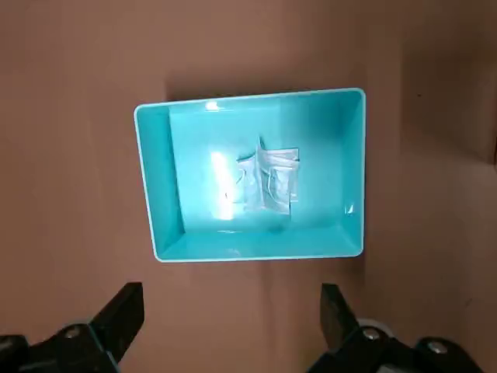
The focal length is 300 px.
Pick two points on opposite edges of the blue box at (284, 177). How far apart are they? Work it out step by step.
Real size ≈ 32.3 cm
Opposite edges: (144, 186), (365, 172)
Size in pixels = √((365 − 144)² + (186 − 172)²) = 221 px
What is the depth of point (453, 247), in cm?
53.7
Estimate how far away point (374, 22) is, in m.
0.47
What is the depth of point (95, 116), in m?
0.53
